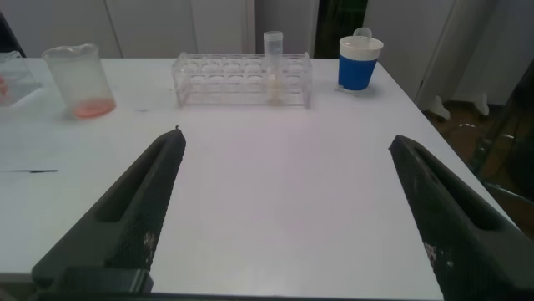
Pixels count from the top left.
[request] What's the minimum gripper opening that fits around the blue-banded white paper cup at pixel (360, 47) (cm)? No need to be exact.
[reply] Around 7 cm, I'd say.
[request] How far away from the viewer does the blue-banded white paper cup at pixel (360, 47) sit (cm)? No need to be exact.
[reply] I'd estimate 50 cm.
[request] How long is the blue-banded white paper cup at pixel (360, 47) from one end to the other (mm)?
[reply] About 117 mm.
